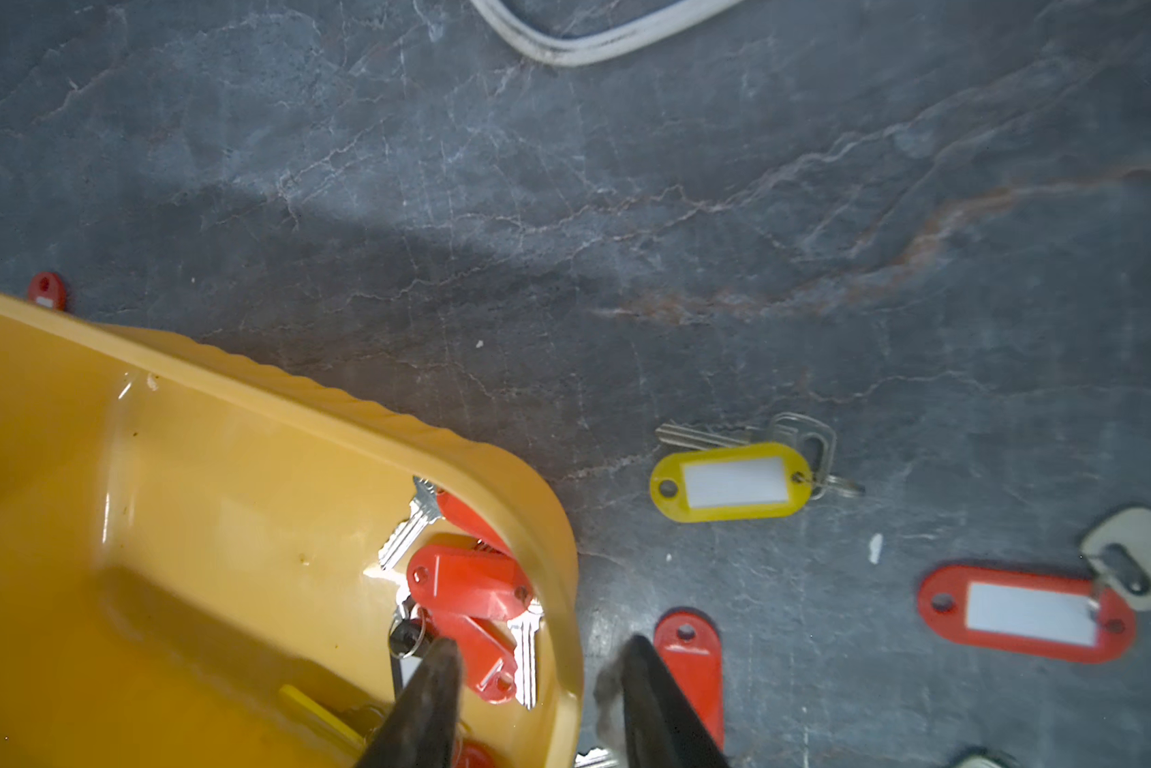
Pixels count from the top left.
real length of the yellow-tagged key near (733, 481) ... 50 mm.
